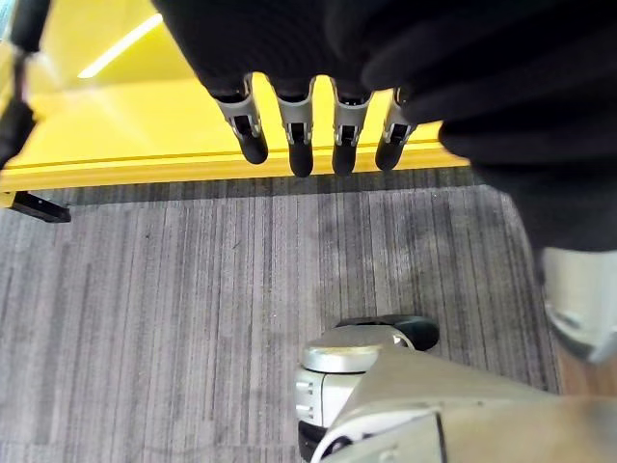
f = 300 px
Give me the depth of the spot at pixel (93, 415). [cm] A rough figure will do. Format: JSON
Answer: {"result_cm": 59}
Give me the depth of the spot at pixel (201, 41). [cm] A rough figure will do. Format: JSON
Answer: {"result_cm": 7}
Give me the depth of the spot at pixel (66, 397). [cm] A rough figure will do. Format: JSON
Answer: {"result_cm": 60}
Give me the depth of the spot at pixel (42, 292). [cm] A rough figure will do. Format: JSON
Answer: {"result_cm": 64}
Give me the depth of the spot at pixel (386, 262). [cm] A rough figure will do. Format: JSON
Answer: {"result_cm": 59}
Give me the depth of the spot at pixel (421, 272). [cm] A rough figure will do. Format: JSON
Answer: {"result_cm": 58}
